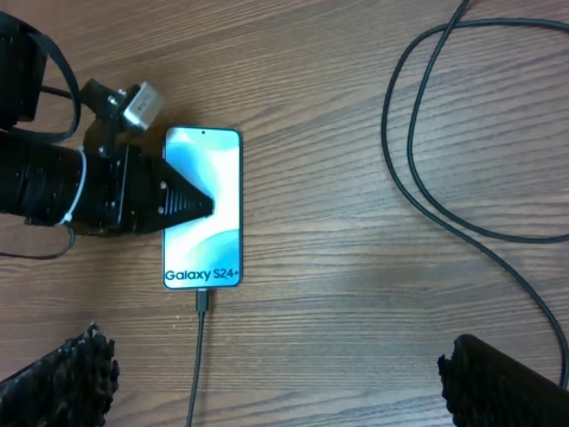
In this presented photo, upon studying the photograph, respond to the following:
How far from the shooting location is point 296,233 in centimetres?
37.9

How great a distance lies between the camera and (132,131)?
0.33m

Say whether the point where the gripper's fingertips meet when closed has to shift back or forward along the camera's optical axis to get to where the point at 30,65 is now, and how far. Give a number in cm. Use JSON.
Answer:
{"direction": "forward", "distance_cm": 15.4}

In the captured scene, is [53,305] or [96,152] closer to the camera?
[96,152]

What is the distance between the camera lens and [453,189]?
1.126 ft

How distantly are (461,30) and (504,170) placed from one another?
0.437 ft

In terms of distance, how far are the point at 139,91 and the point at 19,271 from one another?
0.30 m

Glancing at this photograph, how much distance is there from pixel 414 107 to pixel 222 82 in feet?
0.65

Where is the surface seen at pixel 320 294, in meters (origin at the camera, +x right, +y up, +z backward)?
(0.035, -0.078, -0.372)

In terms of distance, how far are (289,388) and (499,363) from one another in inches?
13.19

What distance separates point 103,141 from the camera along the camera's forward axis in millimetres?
305

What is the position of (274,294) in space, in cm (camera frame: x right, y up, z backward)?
(-1.0, -8.1, -38.4)

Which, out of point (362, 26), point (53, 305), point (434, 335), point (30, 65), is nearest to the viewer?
point (30, 65)

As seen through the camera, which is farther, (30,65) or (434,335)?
(434,335)

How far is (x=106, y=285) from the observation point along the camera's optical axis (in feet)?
1.42

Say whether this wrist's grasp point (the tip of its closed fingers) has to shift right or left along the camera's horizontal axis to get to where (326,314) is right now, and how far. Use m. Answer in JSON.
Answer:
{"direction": "right", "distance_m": 0.040}

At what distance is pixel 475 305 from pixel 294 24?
319 mm

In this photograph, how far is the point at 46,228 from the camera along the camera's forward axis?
1.500 ft

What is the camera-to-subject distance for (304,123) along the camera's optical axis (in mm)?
381

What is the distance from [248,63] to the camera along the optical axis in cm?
39.8

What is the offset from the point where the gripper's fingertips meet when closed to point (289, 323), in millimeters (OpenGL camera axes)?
(5, -73, -284)

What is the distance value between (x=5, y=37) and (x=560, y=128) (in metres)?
0.42

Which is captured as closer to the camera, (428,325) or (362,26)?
(428,325)

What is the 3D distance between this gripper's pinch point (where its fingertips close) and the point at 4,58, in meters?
0.26

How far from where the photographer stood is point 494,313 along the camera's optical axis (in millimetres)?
332

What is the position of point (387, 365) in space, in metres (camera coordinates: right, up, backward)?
(0.095, -0.141, -0.354)

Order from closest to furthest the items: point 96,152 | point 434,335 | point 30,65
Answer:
point 30,65, point 96,152, point 434,335
